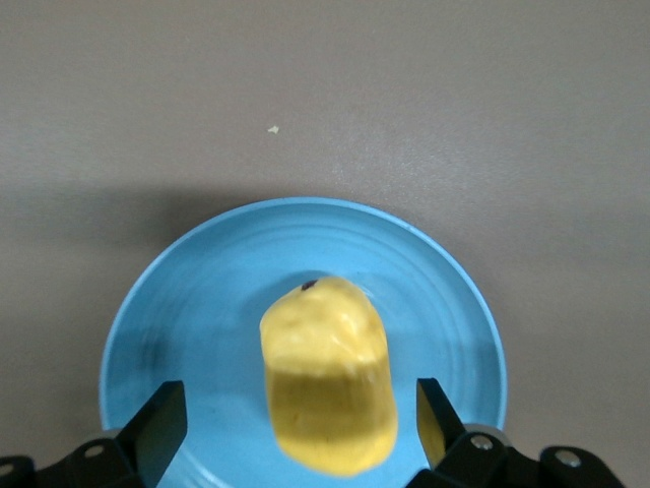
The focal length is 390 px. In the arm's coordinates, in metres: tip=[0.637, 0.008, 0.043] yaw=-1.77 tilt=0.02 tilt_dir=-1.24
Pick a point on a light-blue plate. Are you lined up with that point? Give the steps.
Light-blue plate: pixel (186, 325)
Where the gripper would land: (302, 380)
Offset right in the image ≈ -0.058 m
Offset up in the image ≈ 0.017 m
Image right, in the arm's axes = (cos(yaw), sin(yaw)) = (cos(-1.77), sin(-1.77)) = (-0.198, -0.980)
Image up, in the arm's axes = (-sin(yaw), cos(yaw)) = (0.980, -0.198)
Move = offset right × image right + offset up × image up = -0.058 × (-0.198, -0.980) + 0.017 × (0.980, -0.198) = (0.028, 0.053) m
Target = tip + move = (0.637, 0.008) + (0.028, 0.053) = (0.665, 0.061) m
Length of the move = √(0.028² + 0.053²) = 0.060 m
Lined up (within 0.02 m)? 0.060 ≥ 0.02, so no
